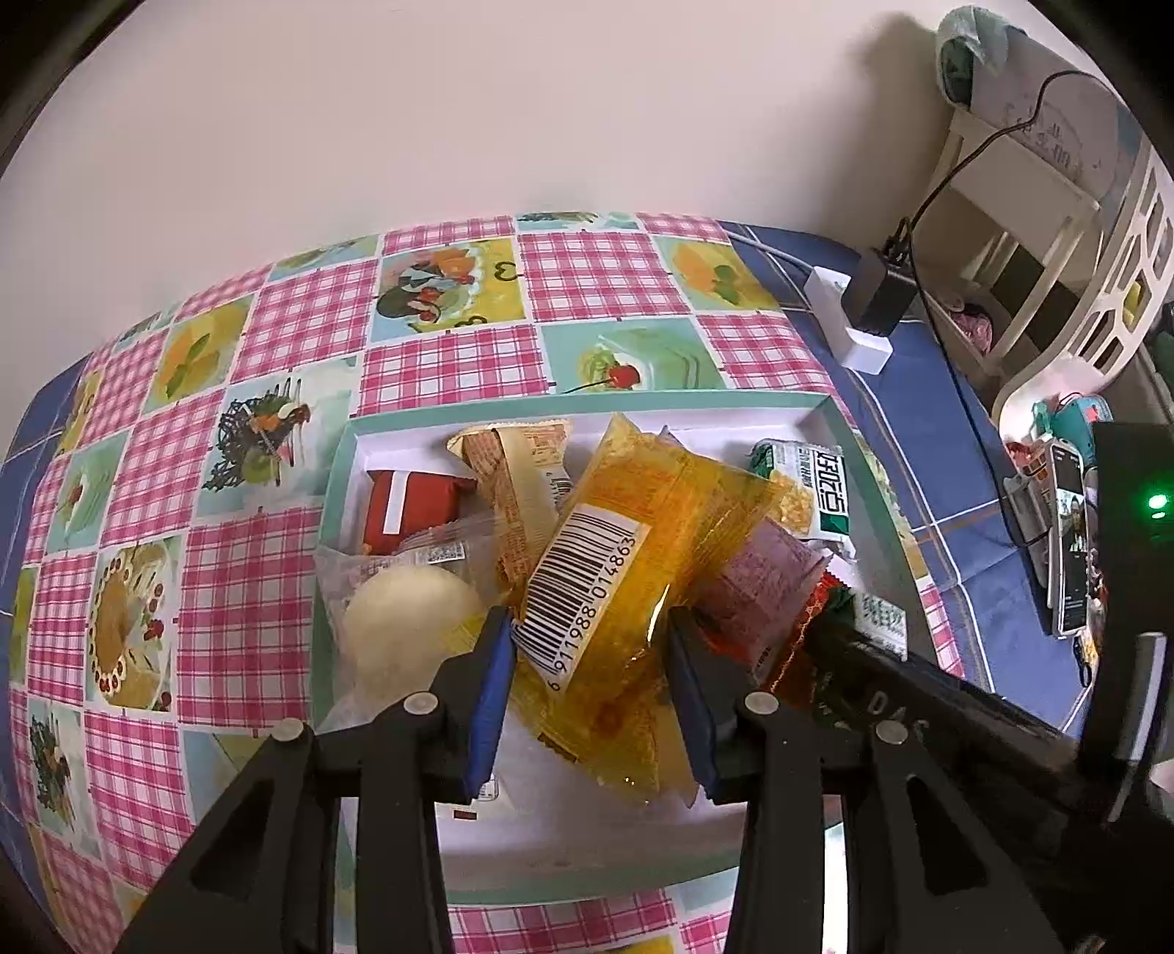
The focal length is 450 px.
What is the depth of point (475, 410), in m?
0.230
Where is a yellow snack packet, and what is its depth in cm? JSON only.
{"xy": [654, 514], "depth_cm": 11.7}
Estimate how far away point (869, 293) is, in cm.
27.3
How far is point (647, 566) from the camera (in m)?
0.109
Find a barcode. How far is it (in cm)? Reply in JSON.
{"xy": [585, 564], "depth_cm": 11.0}
